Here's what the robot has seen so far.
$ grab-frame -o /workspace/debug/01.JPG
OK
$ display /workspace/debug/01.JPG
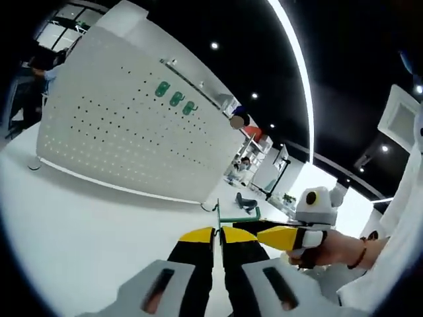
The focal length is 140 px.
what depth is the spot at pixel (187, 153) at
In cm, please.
46.2 cm
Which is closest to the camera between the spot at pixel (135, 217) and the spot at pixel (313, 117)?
The spot at pixel (135, 217)
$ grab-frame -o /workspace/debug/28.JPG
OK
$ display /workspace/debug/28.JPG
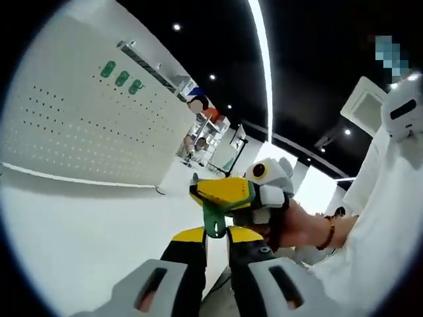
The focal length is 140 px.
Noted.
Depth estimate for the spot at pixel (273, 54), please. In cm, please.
173.4 cm
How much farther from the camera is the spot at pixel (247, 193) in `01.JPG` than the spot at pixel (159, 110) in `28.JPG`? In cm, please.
125.7 cm
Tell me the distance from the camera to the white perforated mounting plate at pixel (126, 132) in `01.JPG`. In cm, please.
30.6 cm
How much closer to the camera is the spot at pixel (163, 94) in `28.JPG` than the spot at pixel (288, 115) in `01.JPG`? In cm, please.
297.2 cm
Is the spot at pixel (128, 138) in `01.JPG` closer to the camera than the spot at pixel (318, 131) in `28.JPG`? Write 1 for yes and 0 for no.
1
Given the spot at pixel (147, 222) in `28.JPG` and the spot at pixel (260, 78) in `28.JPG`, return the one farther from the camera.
The spot at pixel (260, 78) in `28.JPG`
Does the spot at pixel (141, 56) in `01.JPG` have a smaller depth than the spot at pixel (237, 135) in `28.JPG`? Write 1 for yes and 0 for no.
1
